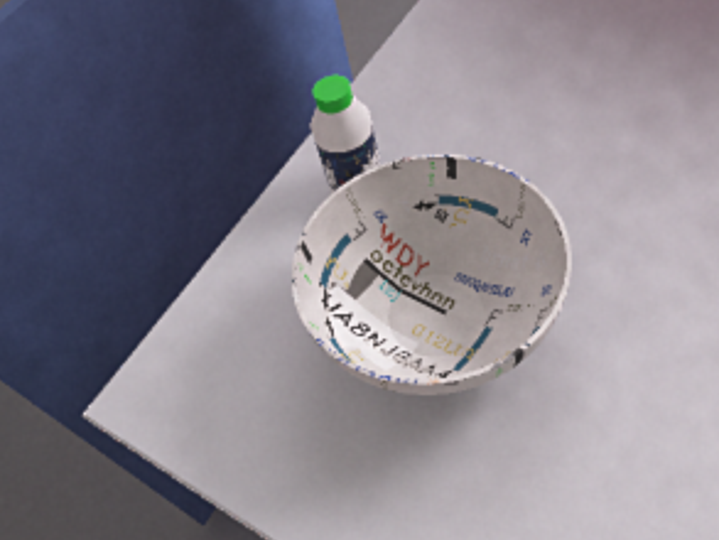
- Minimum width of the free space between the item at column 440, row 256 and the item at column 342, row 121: 4.1cm
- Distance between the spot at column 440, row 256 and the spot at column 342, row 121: 13.5cm
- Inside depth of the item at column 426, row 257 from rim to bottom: 7.8cm
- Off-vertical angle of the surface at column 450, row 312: 90 degrees
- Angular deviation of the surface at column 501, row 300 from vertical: 55 degrees
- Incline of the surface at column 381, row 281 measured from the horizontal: 35 degrees
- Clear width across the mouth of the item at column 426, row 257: 18.8cm
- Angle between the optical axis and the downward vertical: 36 degrees
